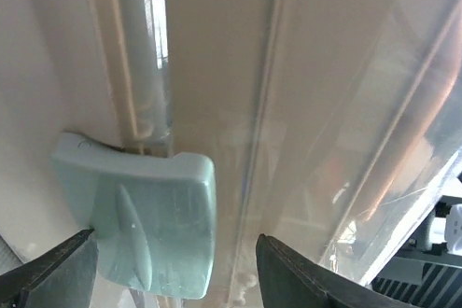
Query: the pale green latch at column 150, row 217 less than 7 centimeters from the end effector fingertips
(yes/no)
Result: yes
